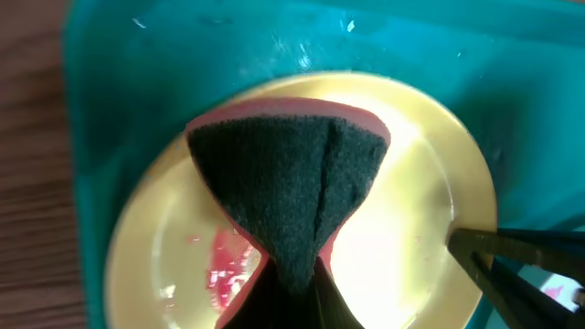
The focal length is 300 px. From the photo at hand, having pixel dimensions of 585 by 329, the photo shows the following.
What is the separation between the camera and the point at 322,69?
5.33 inches

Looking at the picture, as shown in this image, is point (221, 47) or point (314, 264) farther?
point (221, 47)

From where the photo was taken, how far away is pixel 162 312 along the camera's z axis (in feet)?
0.472

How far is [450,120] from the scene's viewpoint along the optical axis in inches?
5.79

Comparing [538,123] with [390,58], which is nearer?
[390,58]

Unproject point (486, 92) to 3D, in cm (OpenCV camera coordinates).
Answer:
(10.6, -4.0, 16.1)

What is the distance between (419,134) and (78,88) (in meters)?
0.155

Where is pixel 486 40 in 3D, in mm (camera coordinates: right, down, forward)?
(101, -65, 153)

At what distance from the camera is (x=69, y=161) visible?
0.121 metres

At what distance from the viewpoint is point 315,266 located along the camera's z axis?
8.1 cm

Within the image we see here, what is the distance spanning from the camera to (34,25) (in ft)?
0.354

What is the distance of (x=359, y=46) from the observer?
137 mm

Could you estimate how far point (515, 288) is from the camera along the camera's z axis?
15.2cm

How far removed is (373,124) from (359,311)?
10.9 cm

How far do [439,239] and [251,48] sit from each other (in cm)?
14.9

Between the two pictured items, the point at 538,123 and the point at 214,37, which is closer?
the point at 214,37

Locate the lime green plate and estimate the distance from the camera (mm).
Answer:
(412,228), 169 mm

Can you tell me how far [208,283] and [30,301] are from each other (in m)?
0.076
